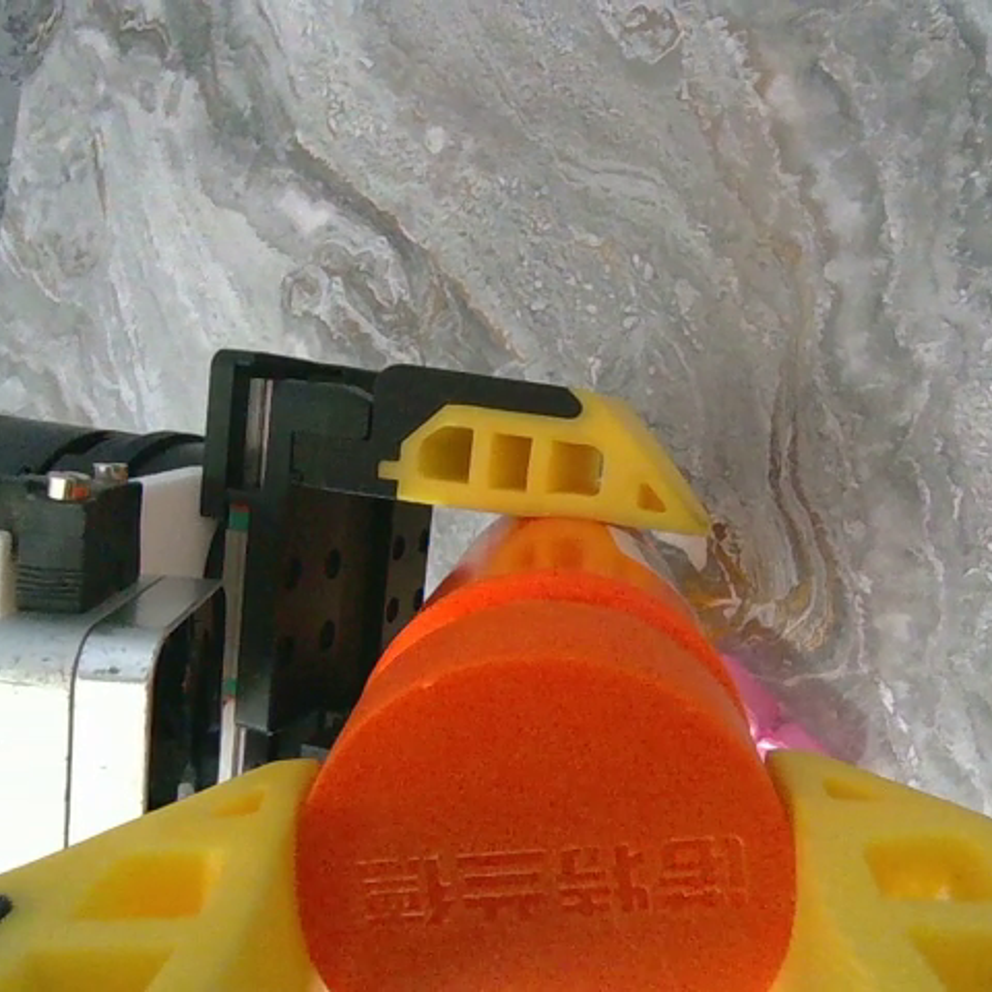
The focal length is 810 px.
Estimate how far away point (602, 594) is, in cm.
9.4
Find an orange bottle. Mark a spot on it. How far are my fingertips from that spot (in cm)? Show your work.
Where the fingertips would meet: at (536, 802), depth ≈ 9.3 cm
Orange bottle: at (546, 807), depth ≈ 7.5 cm
Ahead = object depth - fingertip depth = 7.5 - 9.3 = -1.8 cm
Right of the fingertips ≈ 0.1 cm
Down from the fingertips ≈ -0.6 cm
Distance = √(ahead² + right² + down²) = √((-1.8)² + 0.1² + (-0.6)²) = 1.9 cm
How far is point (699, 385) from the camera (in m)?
0.257
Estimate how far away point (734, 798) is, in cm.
7.5
